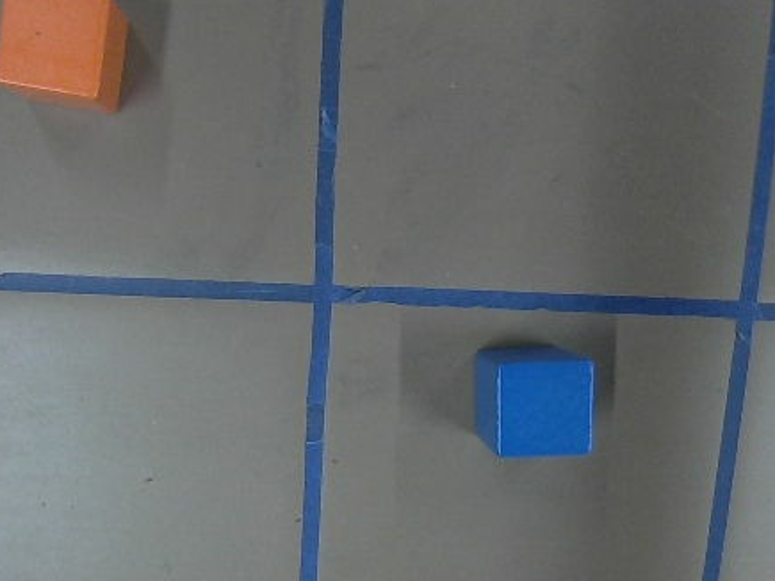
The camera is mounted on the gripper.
<question>Please work out how wide the blue block is.
[A] 0.015 m
[B] 0.030 m
[C] 0.059 m
[D] 0.116 m</question>
<answer>C</answer>
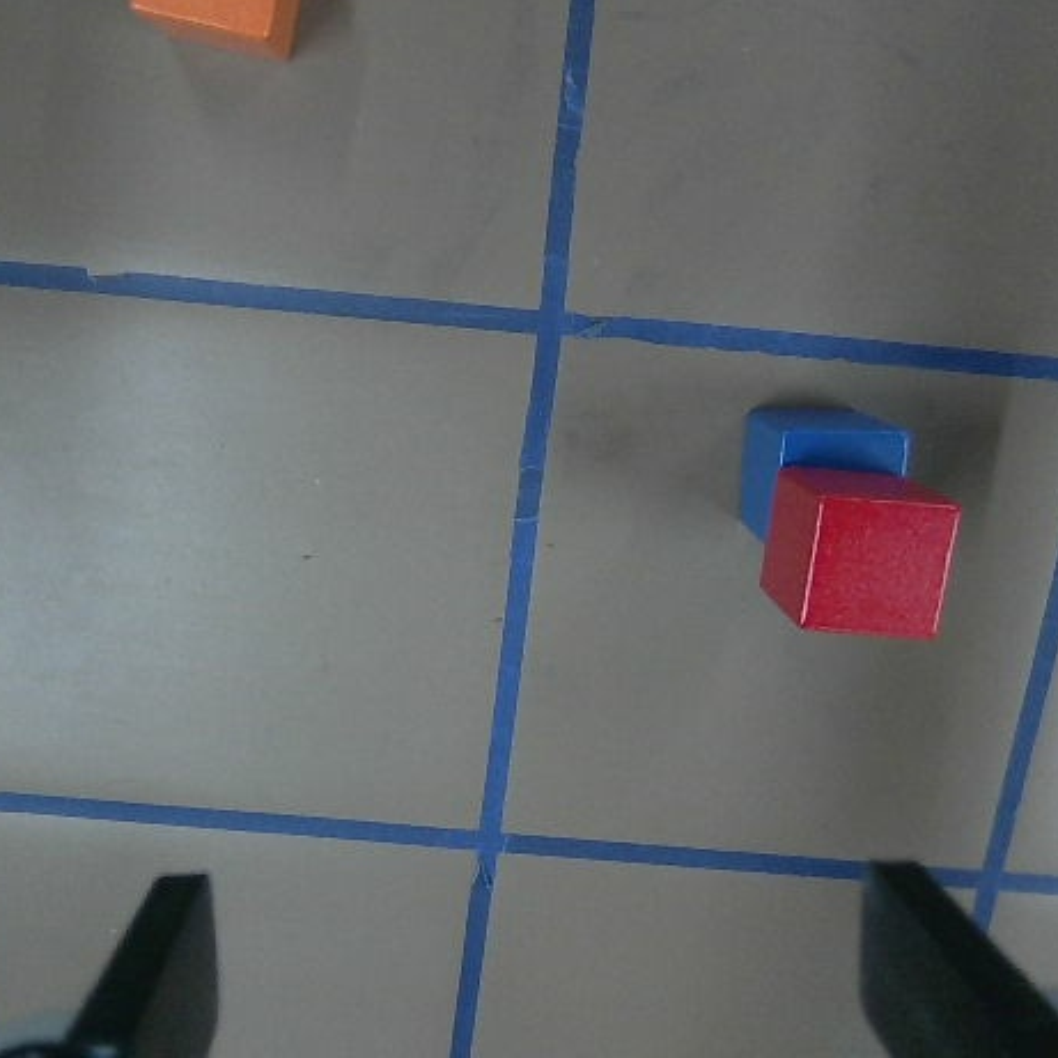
<question>Please work out how wide the red block @ x=857, y=551 is.
[A] 0.024 m
[B] 0.062 m
[C] 0.100 m
[D] 0.039 m</question>
<answer>B</answer>
